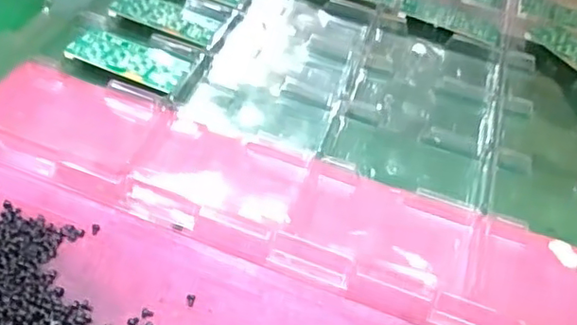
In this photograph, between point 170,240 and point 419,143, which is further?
point 419,143

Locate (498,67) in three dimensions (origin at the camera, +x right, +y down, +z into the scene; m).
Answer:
(0.182, -0.083, 0.553)

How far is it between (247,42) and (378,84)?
0.385 feet

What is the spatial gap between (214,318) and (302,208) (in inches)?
3.82

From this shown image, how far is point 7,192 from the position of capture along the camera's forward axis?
37.9 cm

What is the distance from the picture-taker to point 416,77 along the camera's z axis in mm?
532

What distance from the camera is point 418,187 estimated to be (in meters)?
0.44

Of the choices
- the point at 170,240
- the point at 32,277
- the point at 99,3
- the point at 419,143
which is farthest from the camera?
the point at 99,3

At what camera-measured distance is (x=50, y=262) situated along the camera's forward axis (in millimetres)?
350

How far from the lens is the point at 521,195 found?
453 millimetres

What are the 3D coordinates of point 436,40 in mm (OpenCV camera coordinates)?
(135, -112, 575)

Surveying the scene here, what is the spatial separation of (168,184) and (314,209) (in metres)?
0.10

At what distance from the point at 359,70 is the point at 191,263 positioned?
0.24m

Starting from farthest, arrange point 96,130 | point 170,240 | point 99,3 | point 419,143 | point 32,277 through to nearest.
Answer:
point 99,3, point 419,143, point 96,130, point 170,240, point 32,277

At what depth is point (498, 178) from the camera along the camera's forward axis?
0.45 metres

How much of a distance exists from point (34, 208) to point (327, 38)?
299 mm

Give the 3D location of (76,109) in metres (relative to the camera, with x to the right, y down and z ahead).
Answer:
(-0.155, -0.039, 0.434)

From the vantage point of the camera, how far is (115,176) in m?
0.40

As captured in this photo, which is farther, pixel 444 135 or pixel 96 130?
pixel 444 135

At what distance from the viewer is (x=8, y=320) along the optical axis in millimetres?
317

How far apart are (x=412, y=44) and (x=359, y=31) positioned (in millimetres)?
49

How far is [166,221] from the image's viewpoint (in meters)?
0.39

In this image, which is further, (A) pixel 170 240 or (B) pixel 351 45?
(B) pixel 351 45
